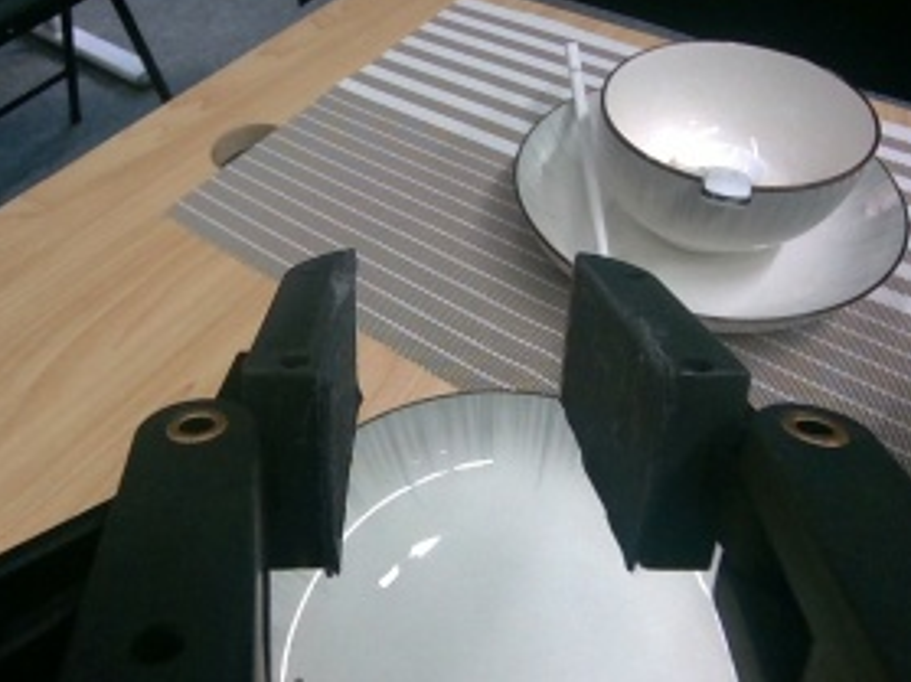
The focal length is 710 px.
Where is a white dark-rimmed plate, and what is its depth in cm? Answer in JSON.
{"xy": [481, 592], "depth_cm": 24.1}
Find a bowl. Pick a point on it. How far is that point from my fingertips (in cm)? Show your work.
Where the fingertips would meet: at (458, 339), depth ≈ 11.4 cm
Bowl: at (736, 141), depth ≈ 35.0 cm
Forward = object depth − fingertip depth = 35.0 − 11.4 = 23.6 cm
Right of the fingertips ≈ 15.8 cm
Down from the fingertips ≈ -8.2 cm
Straight-line distance = √(forward² + right² + down²) = √(23.6² + 15.8² + (-8.2)²) = 29.6 cm
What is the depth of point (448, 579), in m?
0.245
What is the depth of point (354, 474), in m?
0.254
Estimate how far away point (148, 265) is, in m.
0.373
